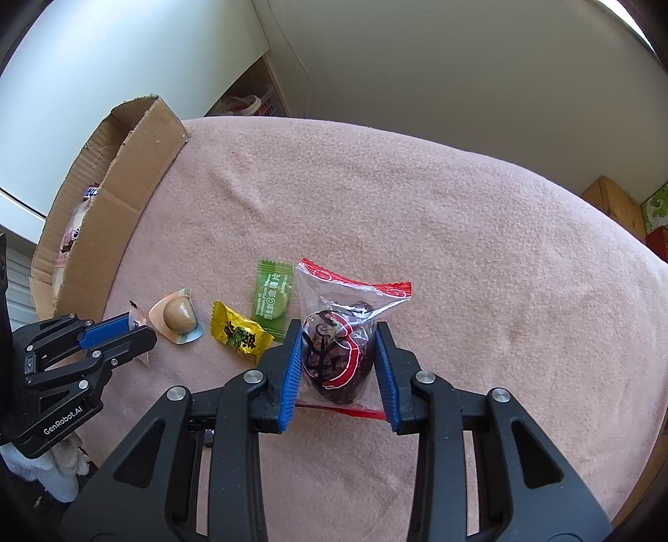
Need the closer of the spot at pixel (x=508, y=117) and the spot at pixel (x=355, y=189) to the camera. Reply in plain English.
The spot at pixel (x=355, y=189), by the look of it.

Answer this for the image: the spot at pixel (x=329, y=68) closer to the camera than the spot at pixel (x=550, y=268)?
No

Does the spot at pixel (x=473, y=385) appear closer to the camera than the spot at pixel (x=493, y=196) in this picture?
Yes

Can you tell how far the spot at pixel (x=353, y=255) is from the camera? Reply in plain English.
Somewhere near 15.2 centimetres.

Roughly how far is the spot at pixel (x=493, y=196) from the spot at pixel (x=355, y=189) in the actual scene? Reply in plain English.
9.6 centimetres

